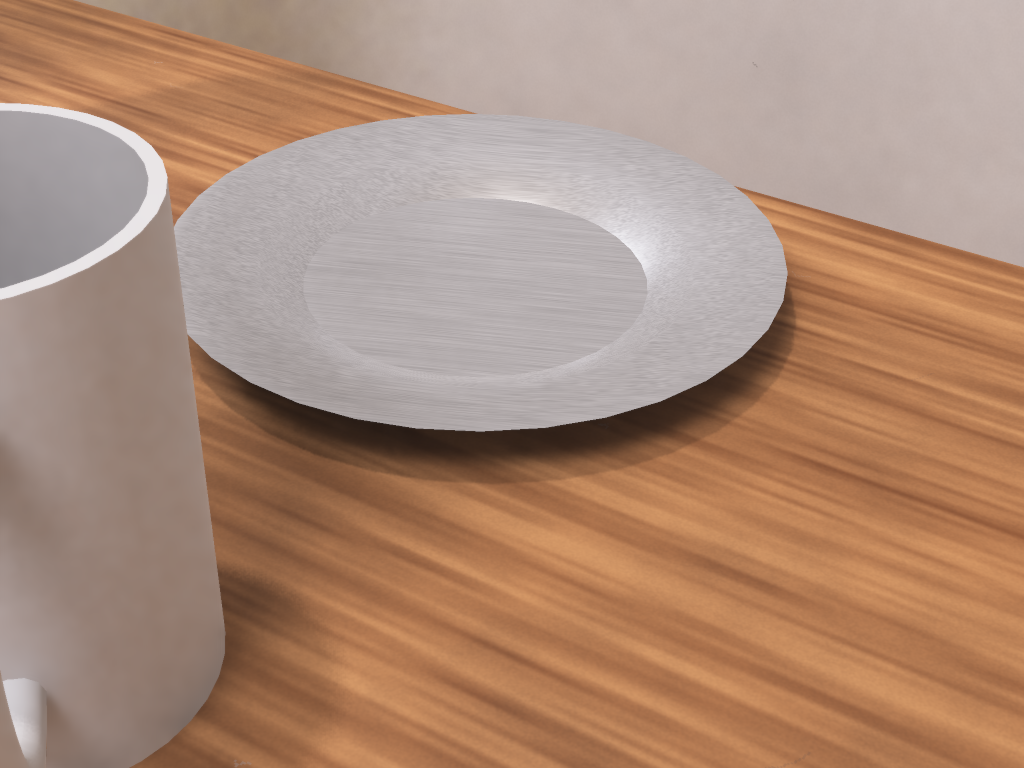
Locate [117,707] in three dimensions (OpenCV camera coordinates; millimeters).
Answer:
(-70, 57, 265)

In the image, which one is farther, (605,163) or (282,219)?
(605,163)

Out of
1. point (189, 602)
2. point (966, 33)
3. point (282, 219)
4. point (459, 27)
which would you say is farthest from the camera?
point (459, 27)

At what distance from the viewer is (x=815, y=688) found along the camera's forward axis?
0.29 metres

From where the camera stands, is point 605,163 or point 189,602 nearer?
point 189,602

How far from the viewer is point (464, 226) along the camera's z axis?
0.43 metres

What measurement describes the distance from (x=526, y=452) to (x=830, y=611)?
0.08m

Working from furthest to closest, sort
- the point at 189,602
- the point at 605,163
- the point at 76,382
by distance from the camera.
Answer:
the point at 605,163 > the point at 189,602 > the point at 76,382

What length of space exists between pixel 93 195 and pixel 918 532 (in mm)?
190

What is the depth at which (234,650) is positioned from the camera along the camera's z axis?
0.30m

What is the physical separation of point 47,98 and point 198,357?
6.87 inches

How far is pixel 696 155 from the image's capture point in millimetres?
588

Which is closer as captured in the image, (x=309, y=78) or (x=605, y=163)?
(x=605, y=163)

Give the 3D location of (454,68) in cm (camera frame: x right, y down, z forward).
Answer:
(-2.4, -13.3, 63.1)

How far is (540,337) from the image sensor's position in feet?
1.27

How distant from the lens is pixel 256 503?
1.106 feet

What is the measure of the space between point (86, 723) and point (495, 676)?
0.258 feet

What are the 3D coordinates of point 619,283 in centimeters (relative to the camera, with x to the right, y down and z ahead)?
(3.0, -2.8, 41.0)

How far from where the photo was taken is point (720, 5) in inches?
21.70

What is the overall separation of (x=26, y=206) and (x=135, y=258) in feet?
0.19

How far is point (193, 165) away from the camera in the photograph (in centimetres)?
47.2

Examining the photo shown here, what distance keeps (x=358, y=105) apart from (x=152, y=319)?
28.6 centimetres

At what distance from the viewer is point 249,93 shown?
51.7 centimetres
